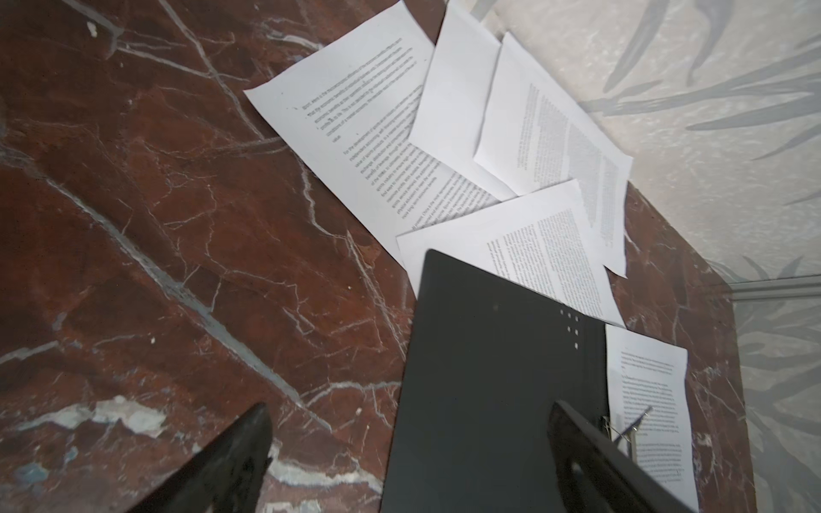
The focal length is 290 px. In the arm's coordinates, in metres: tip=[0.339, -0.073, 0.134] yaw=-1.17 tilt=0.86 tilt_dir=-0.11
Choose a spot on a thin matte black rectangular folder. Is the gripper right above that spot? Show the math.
Thin matte black rectangular folder: at (506, 351)
Where the gripper would land: (316, 378)
Offset right in the image ≈ 0.181 m
Offset up in the image ≈ 0.012 m
Image right, in the arm's axes = (cos(yaw), sin(yaw)) = (cos(-1.17), sin(-1.17)) = (0.390, -0.921)
Image up, in the arm's axes = (-sin(yaw), cos(yaw)) = (0.921, 0.390)
Move = offset right × image right + offset up × image up = 0.181 × (0.390, -0.921) + 0.012 × (0.921, 0.390) = (0.082, -0.162) m
Target = tip + move = (0.339, -0.073) + (0.082, -0.162) = (0.421, -0.235) m
Distance to move = √(0.082² + (-0.162)²) = 0.182 m
Lined up (within 0.02 m)? 0.182 ≥ 0.02, so no
